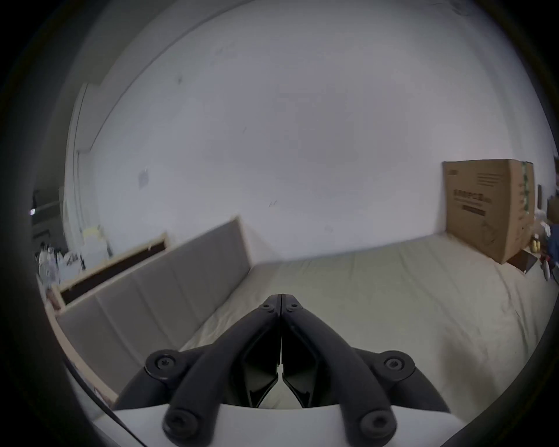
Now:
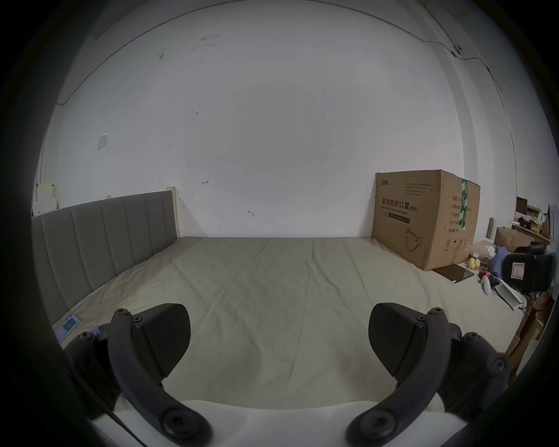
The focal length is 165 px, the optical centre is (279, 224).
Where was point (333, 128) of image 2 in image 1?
[392, 122]
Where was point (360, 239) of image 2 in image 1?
[438, 236]
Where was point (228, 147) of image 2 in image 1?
[289, 162]
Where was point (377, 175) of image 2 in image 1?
[444, 163]
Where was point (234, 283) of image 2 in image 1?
[344, 318]
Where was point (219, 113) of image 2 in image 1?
[268, 127]
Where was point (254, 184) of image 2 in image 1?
[327, 198]
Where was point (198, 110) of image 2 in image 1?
[244, 128]
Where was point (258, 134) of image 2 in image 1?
[318, 142]
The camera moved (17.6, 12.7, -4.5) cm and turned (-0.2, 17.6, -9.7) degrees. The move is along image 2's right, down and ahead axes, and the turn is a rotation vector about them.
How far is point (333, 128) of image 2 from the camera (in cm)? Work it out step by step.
Same point in image 1: (392, 122)
Lens distortion: too large to triangulate
Estimated depth ≈ 99.5 cm
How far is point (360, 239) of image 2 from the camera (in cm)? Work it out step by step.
Same point in image 1: (438, 236)
Lens distortion: too large to triangulate
Estimated depth ≈ 109.3 cm
